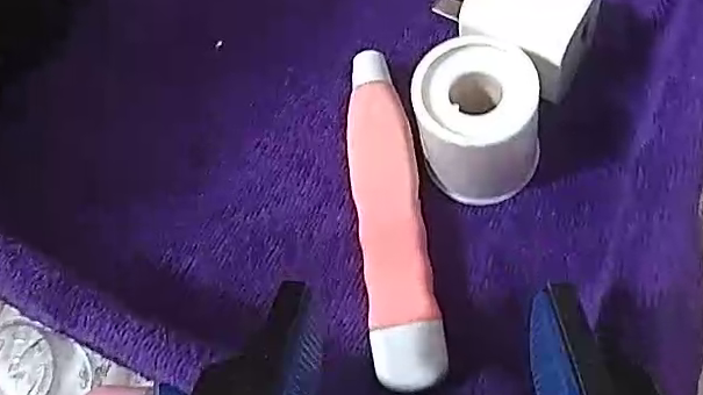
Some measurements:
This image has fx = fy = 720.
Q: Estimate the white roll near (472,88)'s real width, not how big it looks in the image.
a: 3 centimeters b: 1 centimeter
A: a
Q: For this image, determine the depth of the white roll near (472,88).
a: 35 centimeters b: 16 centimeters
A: b
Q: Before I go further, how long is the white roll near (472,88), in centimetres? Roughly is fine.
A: 4 centimeters.
